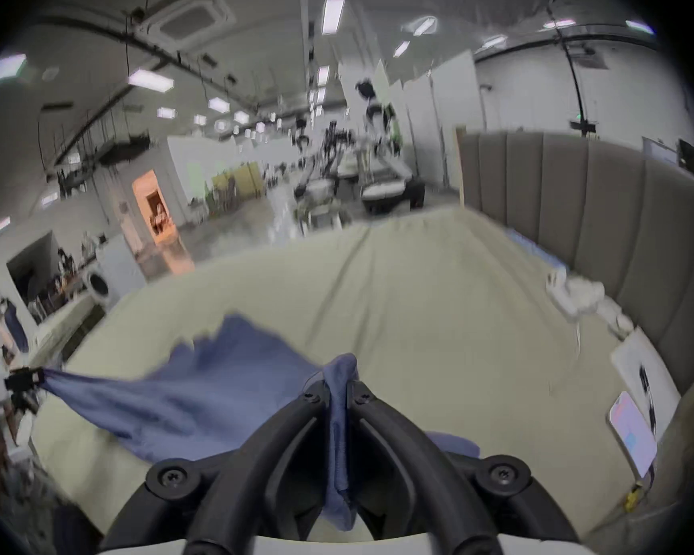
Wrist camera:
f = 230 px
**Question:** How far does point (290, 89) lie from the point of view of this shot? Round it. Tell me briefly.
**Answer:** Around 5.8 m.

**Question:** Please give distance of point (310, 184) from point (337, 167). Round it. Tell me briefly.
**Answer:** About 1.5 m, straight-line.

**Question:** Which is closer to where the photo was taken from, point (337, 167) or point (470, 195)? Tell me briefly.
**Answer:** Closer: point (470, 195)

